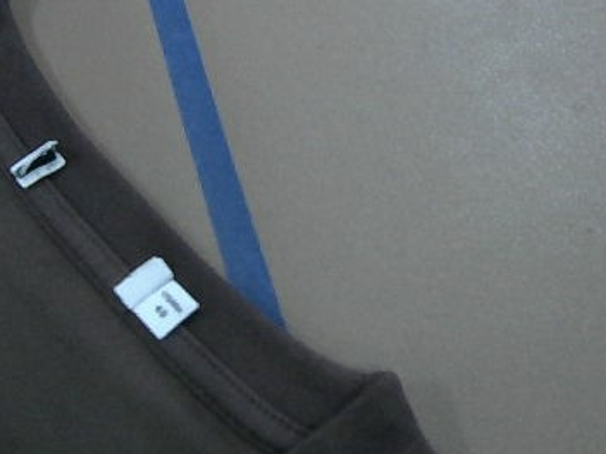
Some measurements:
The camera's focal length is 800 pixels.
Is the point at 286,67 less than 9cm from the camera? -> No
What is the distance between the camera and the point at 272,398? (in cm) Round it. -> About 18cm
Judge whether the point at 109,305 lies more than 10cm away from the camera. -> Yes
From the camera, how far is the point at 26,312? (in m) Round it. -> About 0.20m
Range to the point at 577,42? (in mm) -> About 202mm
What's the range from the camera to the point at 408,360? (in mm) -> About 181mm
